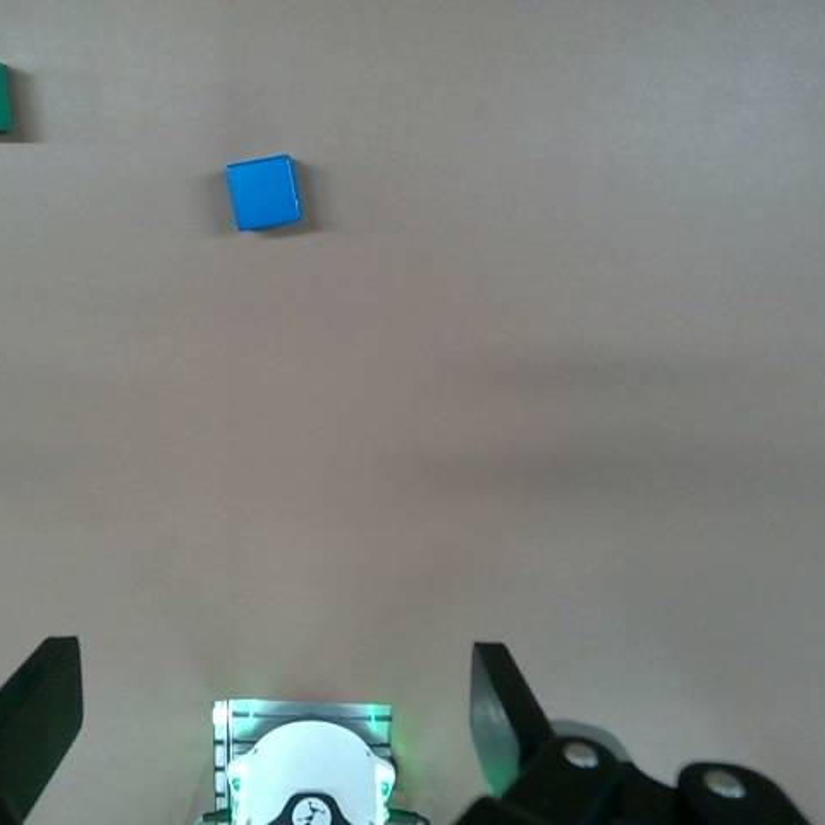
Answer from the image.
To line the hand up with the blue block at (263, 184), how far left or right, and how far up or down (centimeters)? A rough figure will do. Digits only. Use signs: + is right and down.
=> -3, -19
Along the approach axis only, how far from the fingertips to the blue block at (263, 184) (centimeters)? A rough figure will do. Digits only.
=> 37
